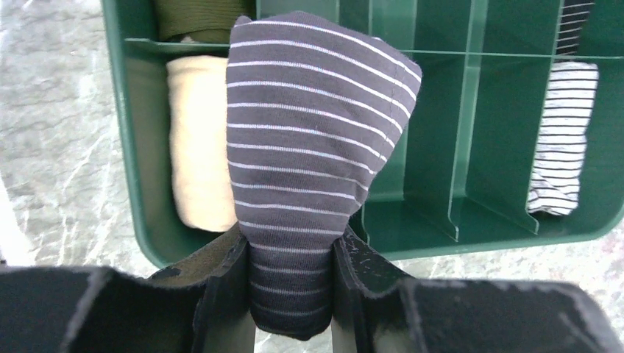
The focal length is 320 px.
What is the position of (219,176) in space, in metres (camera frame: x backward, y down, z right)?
(-0.190, -0.001, -0.055)

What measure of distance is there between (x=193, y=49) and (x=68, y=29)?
0.10 metres

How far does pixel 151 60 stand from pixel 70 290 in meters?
0.17

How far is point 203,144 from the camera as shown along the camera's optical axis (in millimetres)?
187

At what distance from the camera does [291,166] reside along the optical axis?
0.09 meters

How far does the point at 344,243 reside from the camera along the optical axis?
0.331 ft

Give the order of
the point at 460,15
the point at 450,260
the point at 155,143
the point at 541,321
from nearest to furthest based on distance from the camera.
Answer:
the point at 541,321 → the point at 155,143 → the point at 460,15 → the point at 450,260

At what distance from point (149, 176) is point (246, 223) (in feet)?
0.31

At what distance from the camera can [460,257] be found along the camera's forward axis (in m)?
0.30

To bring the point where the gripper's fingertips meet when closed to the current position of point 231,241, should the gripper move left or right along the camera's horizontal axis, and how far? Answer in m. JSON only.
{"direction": "left", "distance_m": 0.019}

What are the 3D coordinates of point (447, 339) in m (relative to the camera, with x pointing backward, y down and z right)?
(-0.030, 0.015, 0.013)

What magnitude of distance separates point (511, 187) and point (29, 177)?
0.34 m

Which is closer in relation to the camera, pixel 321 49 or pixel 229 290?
pixel 229 290

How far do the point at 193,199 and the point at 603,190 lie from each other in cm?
27.4

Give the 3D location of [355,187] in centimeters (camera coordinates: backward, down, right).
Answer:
(-10.2, 0.3, 1.4)

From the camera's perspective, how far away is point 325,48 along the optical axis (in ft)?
0.30

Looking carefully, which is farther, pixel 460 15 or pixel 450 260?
pixel 450 260

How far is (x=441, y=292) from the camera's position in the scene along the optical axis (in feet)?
0.11

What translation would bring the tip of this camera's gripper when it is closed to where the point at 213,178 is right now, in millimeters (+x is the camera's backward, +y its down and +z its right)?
(-39, -18, -52)

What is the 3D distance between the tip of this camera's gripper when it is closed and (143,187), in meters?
0.08

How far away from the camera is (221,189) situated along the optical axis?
7.50 inches

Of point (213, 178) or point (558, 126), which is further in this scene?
point (558, 126)

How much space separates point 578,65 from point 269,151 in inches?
9.22

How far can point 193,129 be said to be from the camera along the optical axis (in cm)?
18.6

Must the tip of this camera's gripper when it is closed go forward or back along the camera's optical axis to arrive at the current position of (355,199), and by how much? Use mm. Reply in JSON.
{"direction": "back", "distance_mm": 46}

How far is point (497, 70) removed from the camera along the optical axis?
9.43 inches

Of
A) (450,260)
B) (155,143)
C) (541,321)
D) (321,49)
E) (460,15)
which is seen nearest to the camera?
(541,321)
